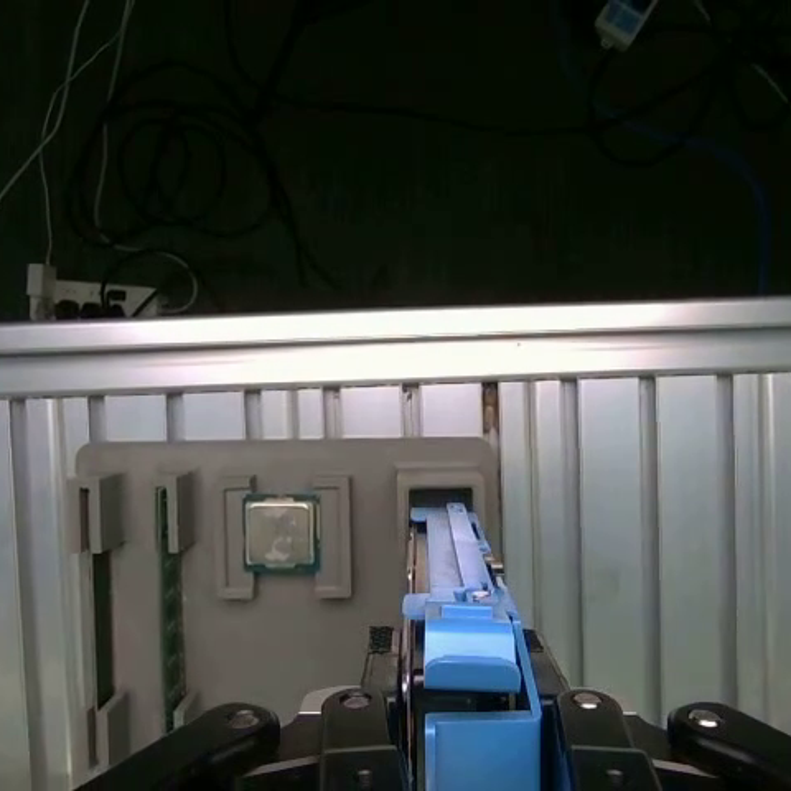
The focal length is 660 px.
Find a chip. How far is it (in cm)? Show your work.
Position in the image: (280, 534)
Opposite edges: (280, 496), (280, 572)
Apparent size = 572 - 496 = 76 px
Actual size: about 3.6 cm
Depth = focal length * actual size / apparent size = 660 * 3.6 / 76 = 31.3 cm
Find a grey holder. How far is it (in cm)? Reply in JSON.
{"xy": [312, 463], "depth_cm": 31.7}
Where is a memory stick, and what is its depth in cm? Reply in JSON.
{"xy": [170, 612], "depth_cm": 30.5}
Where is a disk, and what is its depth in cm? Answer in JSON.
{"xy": [450, 546], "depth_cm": 20.3}
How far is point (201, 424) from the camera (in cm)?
32.5
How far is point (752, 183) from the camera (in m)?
1.16
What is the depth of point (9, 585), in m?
0.33
